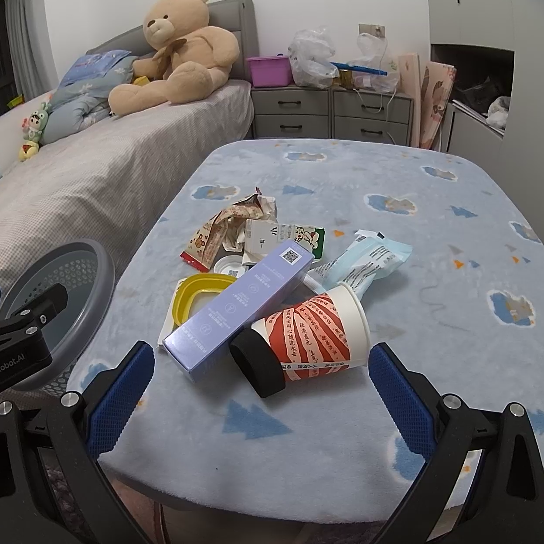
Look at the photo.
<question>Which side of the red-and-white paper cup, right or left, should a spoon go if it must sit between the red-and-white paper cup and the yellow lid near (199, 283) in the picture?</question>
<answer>left</answer>
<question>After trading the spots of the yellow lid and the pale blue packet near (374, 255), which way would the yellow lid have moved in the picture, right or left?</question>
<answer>right</answer>
